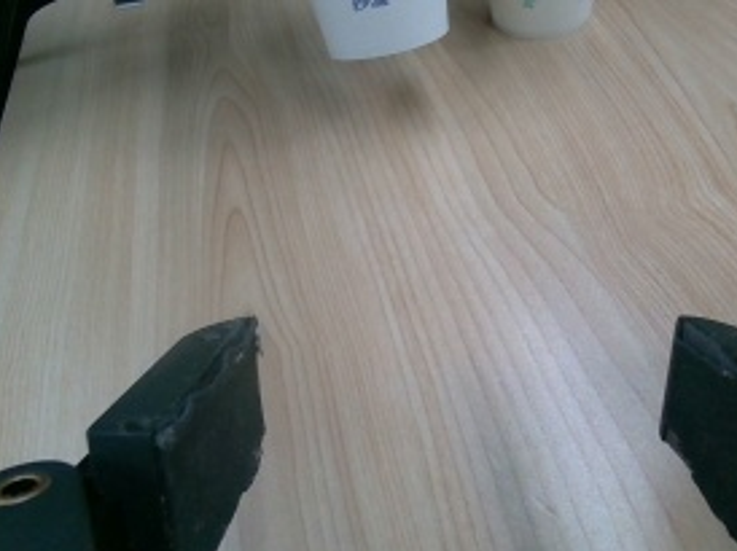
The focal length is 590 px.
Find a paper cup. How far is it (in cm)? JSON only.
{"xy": [372, 28], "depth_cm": 23.6}
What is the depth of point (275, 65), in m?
0.320
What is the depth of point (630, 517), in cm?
16.5
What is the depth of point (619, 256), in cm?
21.8
